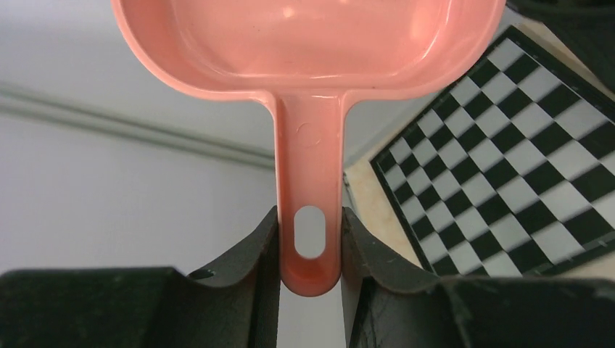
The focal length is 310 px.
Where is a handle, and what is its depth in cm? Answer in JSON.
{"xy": [308, 114], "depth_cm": 12.1}
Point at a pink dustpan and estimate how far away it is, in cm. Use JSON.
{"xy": [306, 56], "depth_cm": 13.7}
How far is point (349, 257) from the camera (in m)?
0.090
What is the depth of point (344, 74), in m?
0.139
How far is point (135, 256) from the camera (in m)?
0.407
